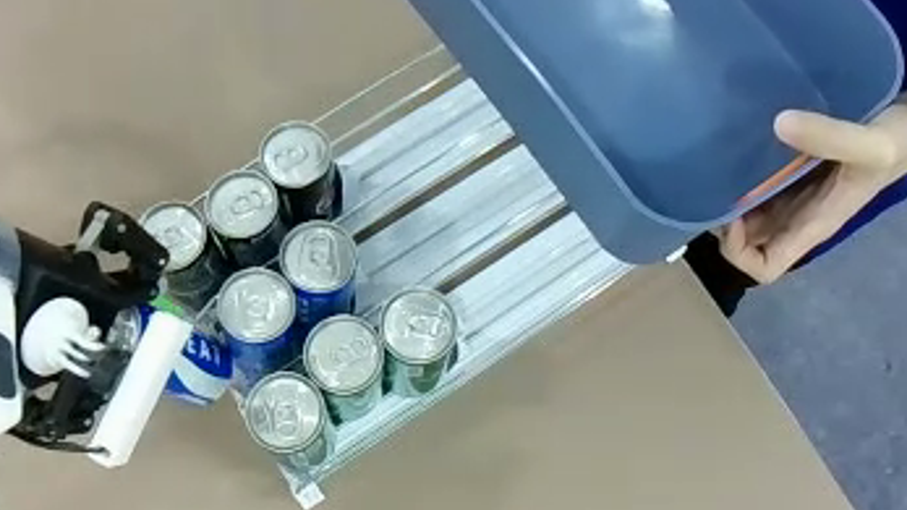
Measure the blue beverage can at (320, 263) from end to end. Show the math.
Physical size ≈ 6.4 cm
Edges: (307, 223), (336, 312)
Apparent size = √((336 - 307)² + (312 - 223)²) = 94 px
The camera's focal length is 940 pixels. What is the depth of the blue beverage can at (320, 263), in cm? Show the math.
Depth = focal length · physical size / apparent size = 940 · 6.4 / 94 = 64.0 cm
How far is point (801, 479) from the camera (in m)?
0.718
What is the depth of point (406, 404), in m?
0.732
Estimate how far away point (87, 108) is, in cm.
81.4
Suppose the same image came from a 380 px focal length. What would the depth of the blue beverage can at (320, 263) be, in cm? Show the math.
Depth = focal length · physical size / apparent size = 380 · 6.4 / 94 = 25.9 cm
